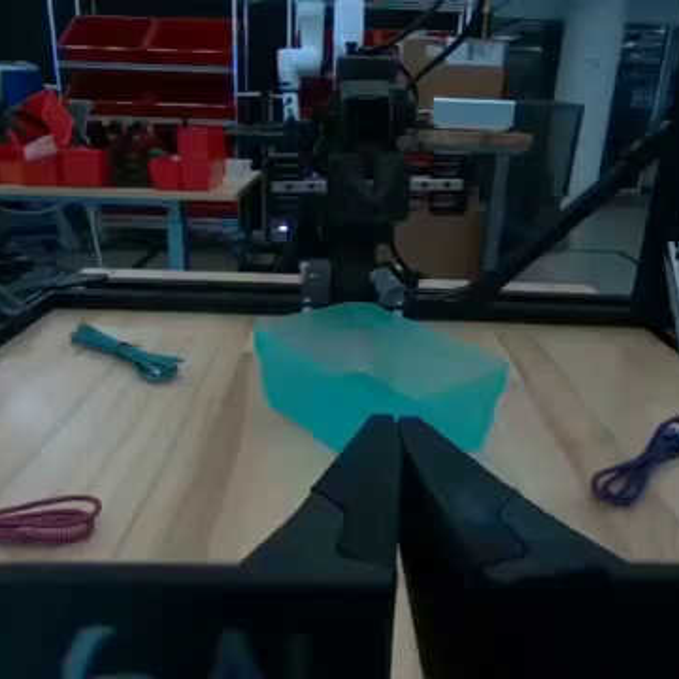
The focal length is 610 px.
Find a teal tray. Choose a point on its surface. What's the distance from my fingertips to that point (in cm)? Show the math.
Where the fingertips would meet: pixel (404, 451), depth: about 11.0 cm
Teal tray: pixel (357, 364), depth: about 46.1 cm
Forward = object depth - fingertip depth = 46.1 - 11.0 = 35.1 cm
Right of the fingertips: about -0.3 cm
Down from the fingertips: about -0.4 cm
Total distance = sqrt(forward^2 + right^2 + down^2) = sqrt(35.1^2 + (-0.3)^2 + (-0.4)^2) = 35.1 cm
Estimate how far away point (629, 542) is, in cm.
37.7
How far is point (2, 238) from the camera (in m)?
3.49
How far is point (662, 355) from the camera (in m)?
0.67
